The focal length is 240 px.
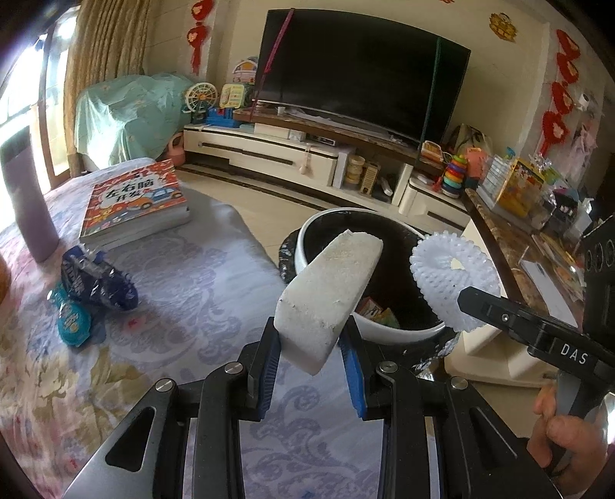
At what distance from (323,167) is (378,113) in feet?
1.513

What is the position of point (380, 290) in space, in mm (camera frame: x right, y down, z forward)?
(98, 38, 330)

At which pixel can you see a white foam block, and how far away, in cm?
(329, 298), 9.9 cm

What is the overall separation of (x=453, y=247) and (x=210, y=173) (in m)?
1.528

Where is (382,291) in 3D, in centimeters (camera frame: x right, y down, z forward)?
(10.1, 4.0, 33.0)

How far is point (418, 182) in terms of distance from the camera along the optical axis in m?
1.125

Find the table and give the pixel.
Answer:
(185, 292)

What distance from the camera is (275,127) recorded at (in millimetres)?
1149

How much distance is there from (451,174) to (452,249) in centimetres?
116.2

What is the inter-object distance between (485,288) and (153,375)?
26.6cm

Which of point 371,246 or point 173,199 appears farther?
point 173,199

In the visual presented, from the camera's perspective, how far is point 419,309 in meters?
0.294

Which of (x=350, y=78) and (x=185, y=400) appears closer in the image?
(x=185, y=400)

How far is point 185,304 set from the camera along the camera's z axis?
20.9 centimetres

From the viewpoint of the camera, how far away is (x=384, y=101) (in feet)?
3.421

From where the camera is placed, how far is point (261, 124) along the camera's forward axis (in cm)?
116.1

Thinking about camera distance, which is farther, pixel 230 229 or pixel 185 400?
pixel 230 229

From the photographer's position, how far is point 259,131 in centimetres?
118.3

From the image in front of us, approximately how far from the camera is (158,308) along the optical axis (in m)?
0.199
